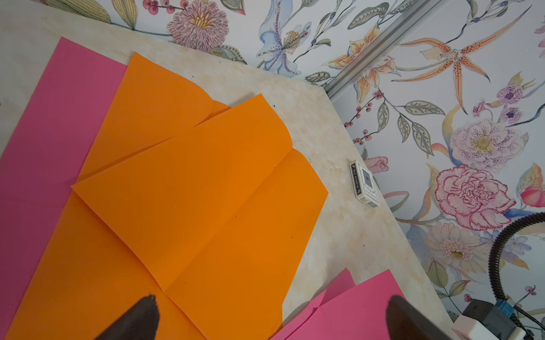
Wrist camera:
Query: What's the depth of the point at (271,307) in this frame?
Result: Approximately 243 millimeters.
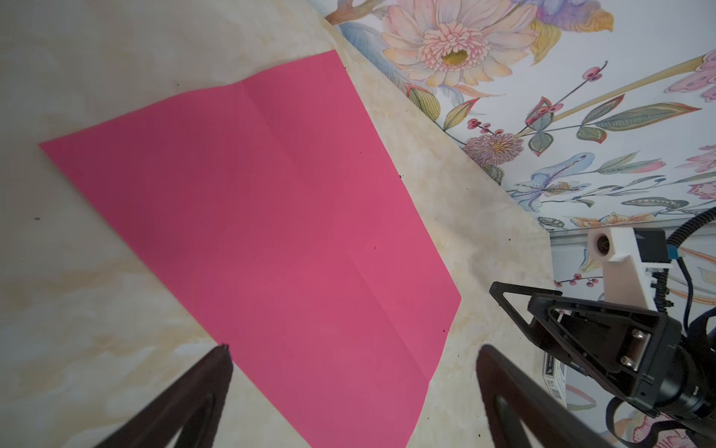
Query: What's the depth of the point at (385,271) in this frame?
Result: Approximately 234 millimeters.
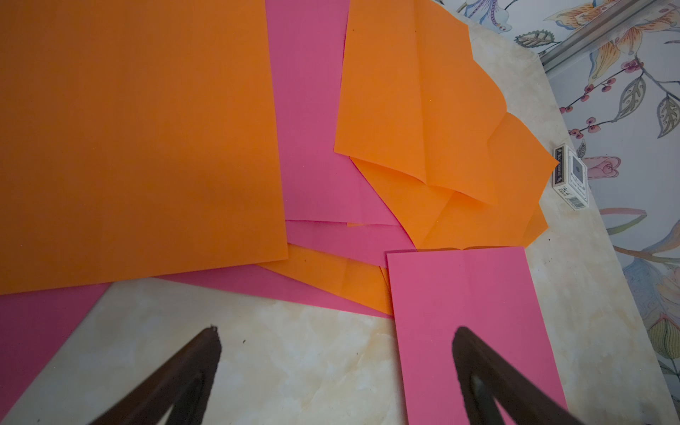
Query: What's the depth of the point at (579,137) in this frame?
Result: Approximately 532 millimeters.
